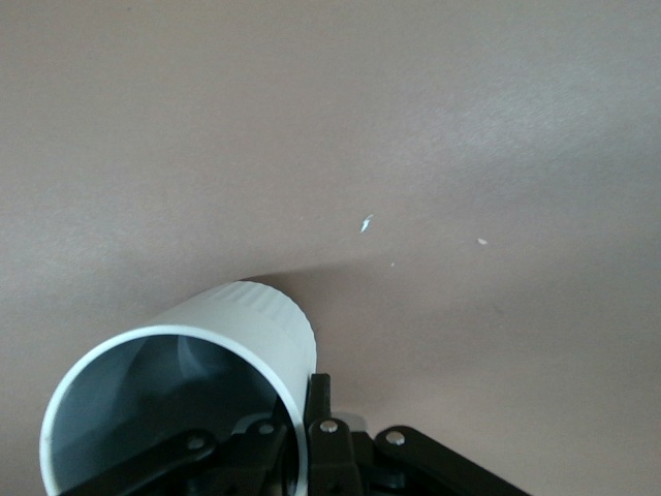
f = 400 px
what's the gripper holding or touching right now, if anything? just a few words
a white cup
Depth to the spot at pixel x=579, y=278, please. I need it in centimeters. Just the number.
20.6
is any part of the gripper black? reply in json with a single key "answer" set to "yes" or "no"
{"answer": "yes"}
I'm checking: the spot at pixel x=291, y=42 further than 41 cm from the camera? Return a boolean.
false
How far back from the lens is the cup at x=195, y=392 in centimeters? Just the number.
19.4
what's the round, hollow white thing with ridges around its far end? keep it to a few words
a white cup
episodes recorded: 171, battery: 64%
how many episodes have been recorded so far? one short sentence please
171 episodes have been recorded so far.
